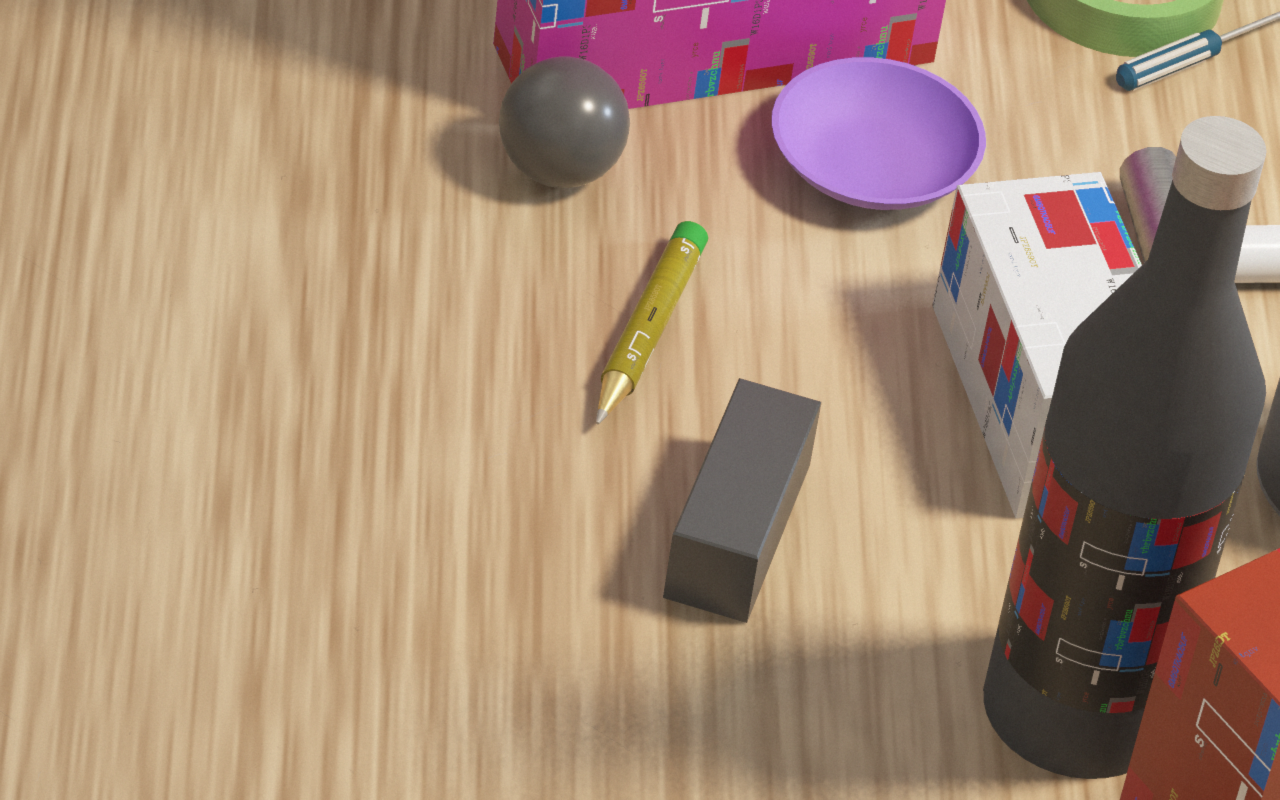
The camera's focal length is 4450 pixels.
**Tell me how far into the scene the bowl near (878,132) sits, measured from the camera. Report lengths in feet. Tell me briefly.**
6.5 feet, roughly.

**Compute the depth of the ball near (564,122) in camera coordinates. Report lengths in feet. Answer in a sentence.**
It's 6.2 feet away.

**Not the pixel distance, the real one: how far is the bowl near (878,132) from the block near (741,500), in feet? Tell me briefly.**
Estimated: 0.9 feet.

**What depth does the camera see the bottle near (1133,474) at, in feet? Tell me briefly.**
About 5.3 feet from the camera.

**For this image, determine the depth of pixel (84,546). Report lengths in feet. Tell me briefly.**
Somewhere near 5.8 feet.

